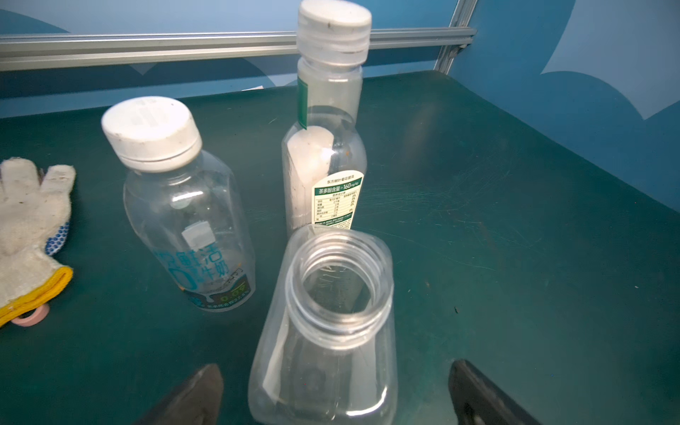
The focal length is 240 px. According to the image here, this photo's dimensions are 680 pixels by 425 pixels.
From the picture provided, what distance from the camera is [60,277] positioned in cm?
21.1

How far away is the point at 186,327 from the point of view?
0.696 feet

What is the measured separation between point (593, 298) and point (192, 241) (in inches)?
16.55

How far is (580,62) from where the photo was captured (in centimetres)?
46.7

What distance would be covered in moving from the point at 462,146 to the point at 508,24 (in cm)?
34.6

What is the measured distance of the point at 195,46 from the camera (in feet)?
1.281

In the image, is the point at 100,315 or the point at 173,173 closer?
the point at 173,173

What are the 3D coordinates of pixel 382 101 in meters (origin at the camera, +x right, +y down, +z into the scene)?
(0.102, -0.265, 0.519)

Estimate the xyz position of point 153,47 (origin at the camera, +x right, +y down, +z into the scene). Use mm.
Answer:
(-282, -267, 370)

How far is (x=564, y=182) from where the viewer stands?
415 mm

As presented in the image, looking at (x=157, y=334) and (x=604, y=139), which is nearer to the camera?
(x=157, y=334)

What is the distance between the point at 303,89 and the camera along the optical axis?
14.2 cm

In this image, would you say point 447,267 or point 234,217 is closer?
point 234,217

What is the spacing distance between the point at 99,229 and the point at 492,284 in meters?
0.441

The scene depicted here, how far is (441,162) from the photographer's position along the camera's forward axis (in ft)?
1.335

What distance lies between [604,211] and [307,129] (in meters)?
0.502

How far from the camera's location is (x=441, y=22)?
0.609m

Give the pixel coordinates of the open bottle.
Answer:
(331, 312)
